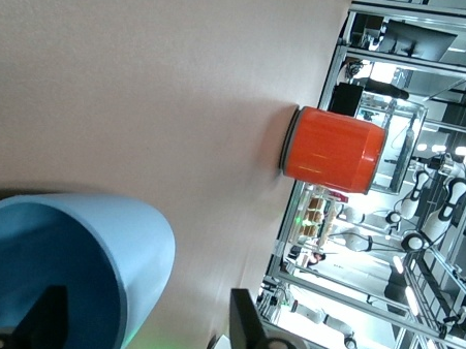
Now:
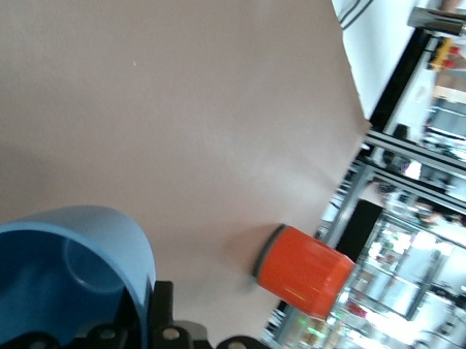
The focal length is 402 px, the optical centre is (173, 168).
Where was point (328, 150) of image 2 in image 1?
[329, 17]
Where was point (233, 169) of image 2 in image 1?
[277, 27]
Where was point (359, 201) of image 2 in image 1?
[335, 86]
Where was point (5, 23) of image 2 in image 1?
out of view
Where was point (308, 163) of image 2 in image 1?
[318, 32]
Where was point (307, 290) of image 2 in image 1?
[343, 166]
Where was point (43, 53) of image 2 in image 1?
out of view
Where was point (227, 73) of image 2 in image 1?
out of view
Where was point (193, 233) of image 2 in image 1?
[249, 112]
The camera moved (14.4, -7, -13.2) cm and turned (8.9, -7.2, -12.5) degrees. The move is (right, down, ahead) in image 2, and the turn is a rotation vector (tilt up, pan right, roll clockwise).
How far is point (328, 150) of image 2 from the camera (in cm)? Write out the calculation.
Same point in image 1: (329, 17)
Lens distortion: small
Without the rotation = (329, 17) rotated by (-8.9, 7.2, 12.5) degrees = (406, 120)
Parallax in x = 406 - 328 = 78 px
Pixels from centre = 406 - 173 = 233 px
Depth = (focal length * move right - pixels from centre * move ahead) / parallax = (402 * 14.4 - 233 * (-13.2)) / 78 = (5788.8 - (-3075.6)) / 78 = 8864.4 / 78 = 113.6 cm
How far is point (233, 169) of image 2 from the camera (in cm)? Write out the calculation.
Same point in image 1: (277, 27)
Lens distortion: small
Without the rotation = (277, 27) rotated by (-8.9, 7.2, 12.5) degrees = (350, 120)
Parallax in x = 350 - 233 = 117 px
Pixels from centre = 350 - 173 = 177 px
Depth = (focal length * move right - pixels from centre * move ahead) / parallax = (402 * 14.4 - 177 * (-13.2)) / 117 = (5788.8 - (-2336.4)) / 117 = 8125.2 / 117 = 69.4 cm
